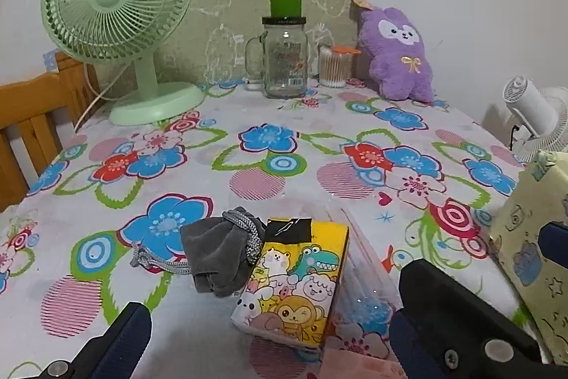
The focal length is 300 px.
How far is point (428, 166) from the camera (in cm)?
31.2
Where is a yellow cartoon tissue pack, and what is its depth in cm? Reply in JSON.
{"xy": [294, 285], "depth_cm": 16.2}
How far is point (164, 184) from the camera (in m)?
0.297
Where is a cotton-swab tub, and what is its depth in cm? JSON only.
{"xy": [337, 66], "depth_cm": 50.9}
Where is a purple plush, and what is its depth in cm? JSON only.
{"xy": [398, 49], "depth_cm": 45.7}
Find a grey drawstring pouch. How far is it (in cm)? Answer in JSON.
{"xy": [218, 253], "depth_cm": 17.8}
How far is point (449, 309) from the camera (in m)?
0.070
